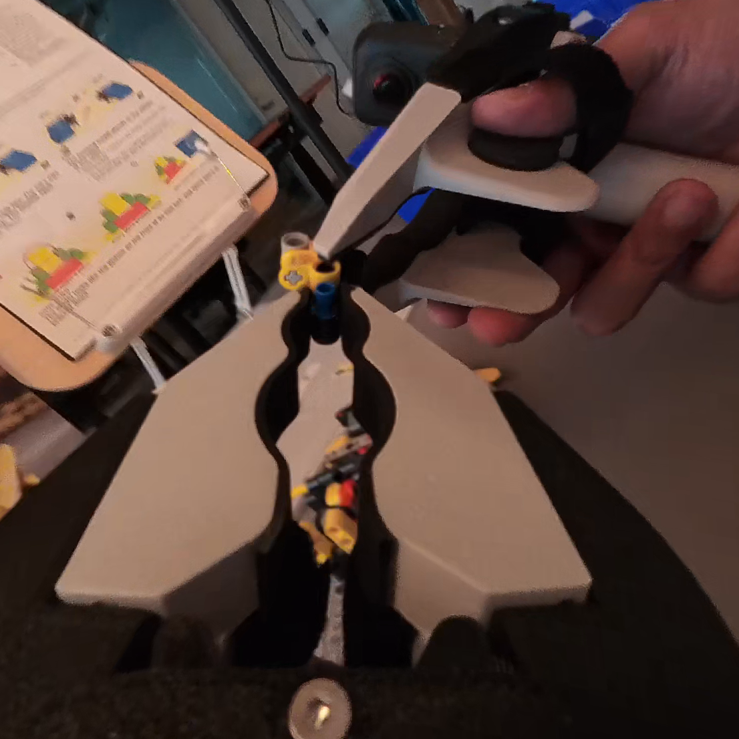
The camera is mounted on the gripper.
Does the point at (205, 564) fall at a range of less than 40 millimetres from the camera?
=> no
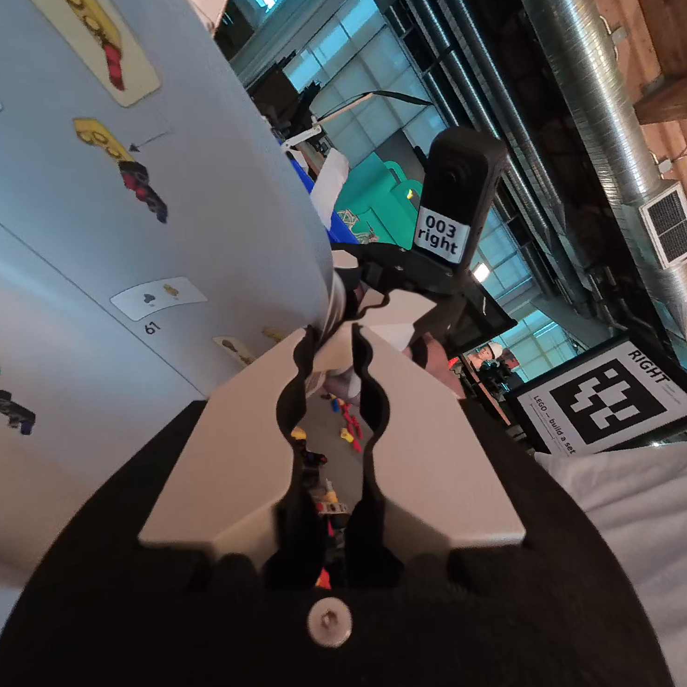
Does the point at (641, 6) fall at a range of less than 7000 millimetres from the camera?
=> yes
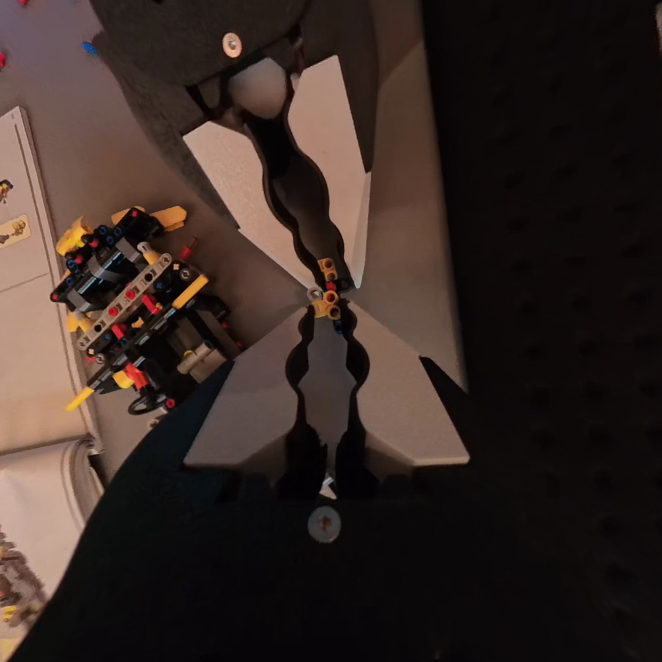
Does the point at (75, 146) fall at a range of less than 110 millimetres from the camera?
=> no
